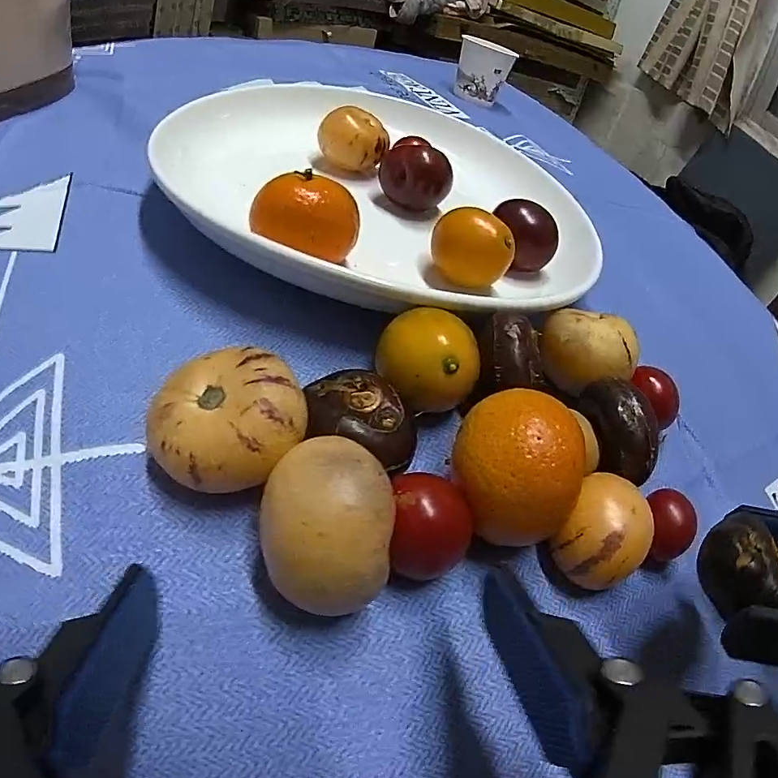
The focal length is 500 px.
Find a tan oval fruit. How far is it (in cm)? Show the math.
Position in the image: (329, 499)
Edges: (317, 614), (334, 435)
Size in pixels = sqrt((334 - 317)**2 + (614 - 435)**2) = 180 px
Actual size ~ 4.4 cm
Depth = focal length * actual size / size in pixels = 500 * 4.4 / 180 = 12.2 cm
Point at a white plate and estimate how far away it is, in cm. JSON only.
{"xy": [226, 143], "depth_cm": 26.6}
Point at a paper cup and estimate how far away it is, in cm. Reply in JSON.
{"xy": [483, 62], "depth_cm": 44.1}
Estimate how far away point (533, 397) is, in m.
0.14
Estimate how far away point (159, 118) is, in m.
0.32
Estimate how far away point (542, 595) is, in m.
0.15
